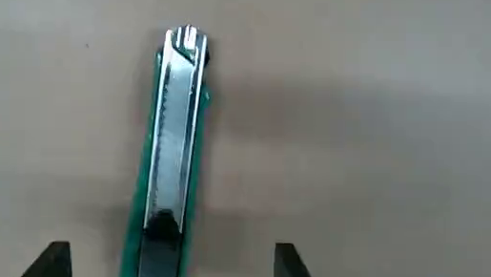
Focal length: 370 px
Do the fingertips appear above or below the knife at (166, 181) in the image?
In the image, the fingertips are below the knife at (166, 181).
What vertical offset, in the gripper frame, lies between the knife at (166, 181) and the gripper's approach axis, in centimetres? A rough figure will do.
Just 2 centimeters up.
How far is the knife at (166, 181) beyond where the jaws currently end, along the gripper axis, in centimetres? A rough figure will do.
About 4 centimeters along the axis.
